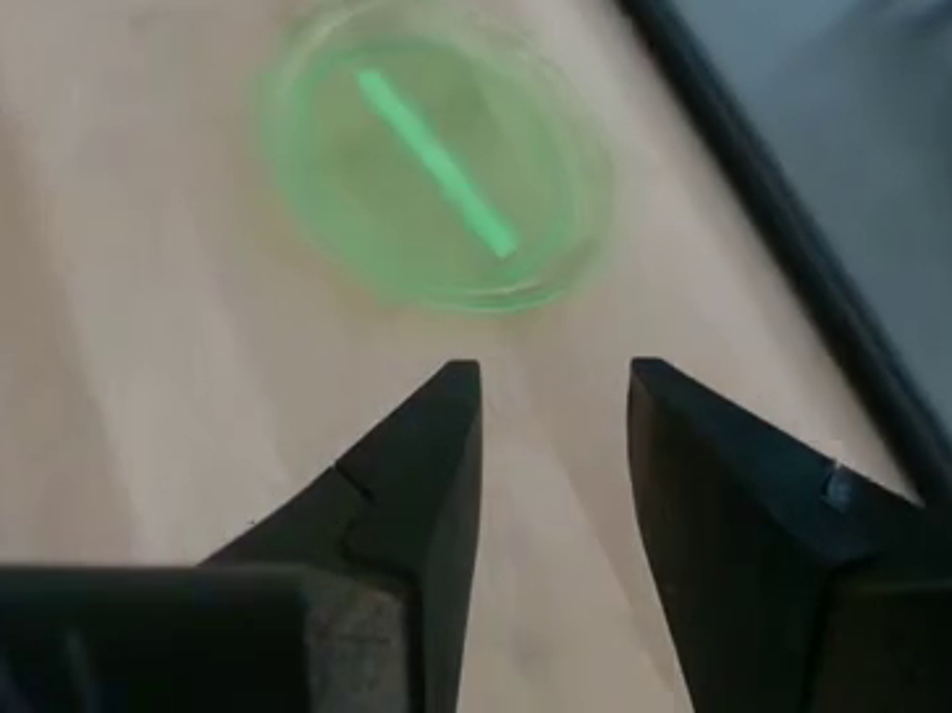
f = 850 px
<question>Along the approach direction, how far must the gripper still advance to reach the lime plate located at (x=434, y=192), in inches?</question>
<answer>9.1 inches</answer>
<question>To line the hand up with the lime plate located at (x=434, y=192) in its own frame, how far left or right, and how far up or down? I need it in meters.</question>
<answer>0.025 meters left / 0.044 meters down</answer>
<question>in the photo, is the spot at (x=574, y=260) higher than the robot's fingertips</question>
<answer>yes</answer>
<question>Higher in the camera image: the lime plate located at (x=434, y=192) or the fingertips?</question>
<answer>the lime plate located at (x=434, y=192)</answer>
